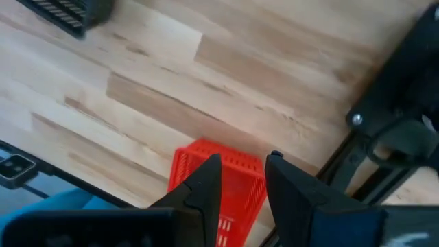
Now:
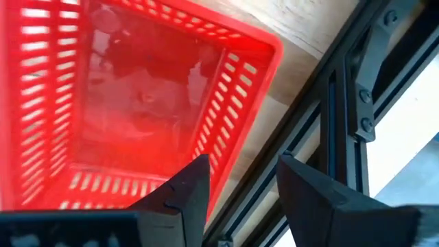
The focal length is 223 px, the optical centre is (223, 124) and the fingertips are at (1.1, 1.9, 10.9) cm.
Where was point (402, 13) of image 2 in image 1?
[362, 157]
